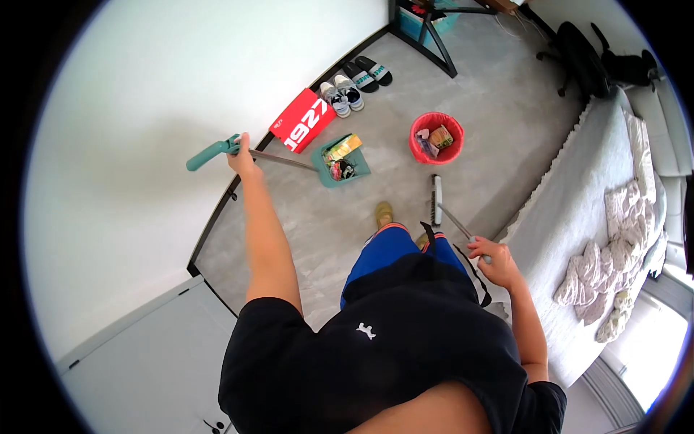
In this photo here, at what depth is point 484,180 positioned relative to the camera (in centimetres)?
121.4

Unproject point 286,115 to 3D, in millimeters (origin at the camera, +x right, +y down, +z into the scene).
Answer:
(-452, -650, 1142)

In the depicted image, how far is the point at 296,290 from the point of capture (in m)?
0.34

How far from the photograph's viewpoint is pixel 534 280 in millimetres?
771

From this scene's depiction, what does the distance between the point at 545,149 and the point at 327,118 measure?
1507 mm

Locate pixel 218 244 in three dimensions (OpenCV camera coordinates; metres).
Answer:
(-1.086, 0.147, 1.405)

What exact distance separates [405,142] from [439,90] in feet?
1.38

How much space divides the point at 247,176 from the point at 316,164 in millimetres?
776

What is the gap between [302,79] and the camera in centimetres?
110.8

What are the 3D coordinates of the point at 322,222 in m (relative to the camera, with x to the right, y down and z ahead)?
(-0.244, -0.015, 1.343)

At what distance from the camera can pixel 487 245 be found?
0.40m

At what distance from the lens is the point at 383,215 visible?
4.189 feet

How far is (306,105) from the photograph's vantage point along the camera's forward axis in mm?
1116

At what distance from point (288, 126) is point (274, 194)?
0.45 meters

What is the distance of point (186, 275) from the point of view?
1.43m

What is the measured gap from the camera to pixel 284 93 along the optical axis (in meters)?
1.12

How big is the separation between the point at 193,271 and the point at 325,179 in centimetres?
143.2
